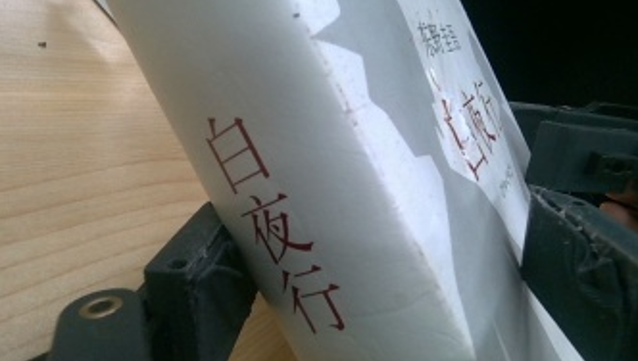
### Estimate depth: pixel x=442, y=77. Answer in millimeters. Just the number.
106

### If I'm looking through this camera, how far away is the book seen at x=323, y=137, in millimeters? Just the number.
67

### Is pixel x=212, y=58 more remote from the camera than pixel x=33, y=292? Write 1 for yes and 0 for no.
0

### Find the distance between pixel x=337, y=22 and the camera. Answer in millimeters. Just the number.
72

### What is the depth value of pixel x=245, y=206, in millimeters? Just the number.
75

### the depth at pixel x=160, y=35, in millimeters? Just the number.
72

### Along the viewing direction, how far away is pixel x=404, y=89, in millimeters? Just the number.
83

